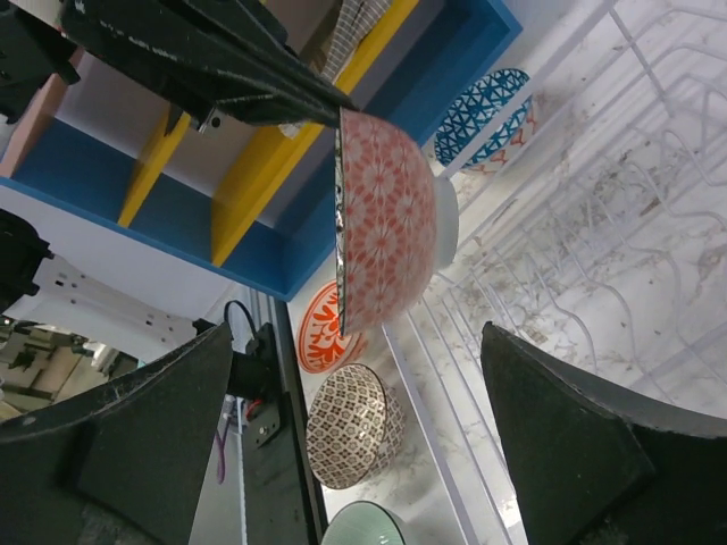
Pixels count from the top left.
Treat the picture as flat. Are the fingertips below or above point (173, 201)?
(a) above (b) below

(b) below

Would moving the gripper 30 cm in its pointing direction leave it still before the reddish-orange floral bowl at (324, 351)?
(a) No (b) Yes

(a) No

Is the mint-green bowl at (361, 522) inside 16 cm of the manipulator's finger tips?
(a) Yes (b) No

(b) No

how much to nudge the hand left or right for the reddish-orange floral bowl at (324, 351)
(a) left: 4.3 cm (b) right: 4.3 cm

(a) left: 4.3 cm

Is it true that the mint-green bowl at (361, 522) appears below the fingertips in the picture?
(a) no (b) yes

(b) yes

